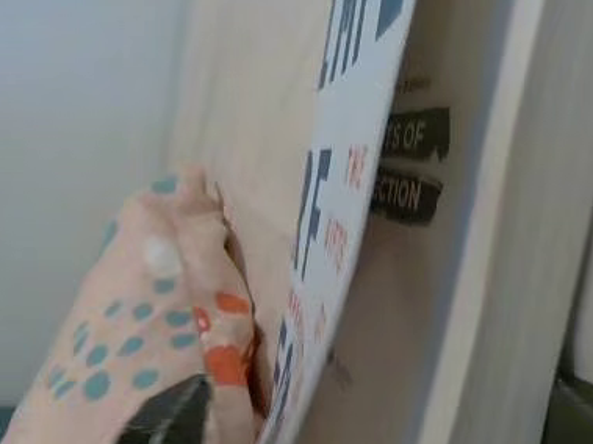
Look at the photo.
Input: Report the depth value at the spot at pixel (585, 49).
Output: around 9.1cm
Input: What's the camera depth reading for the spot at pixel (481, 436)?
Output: around 10.0cm
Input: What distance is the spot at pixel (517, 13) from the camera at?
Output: around 9.5cm
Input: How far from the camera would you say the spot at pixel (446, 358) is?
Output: around 10.4cm
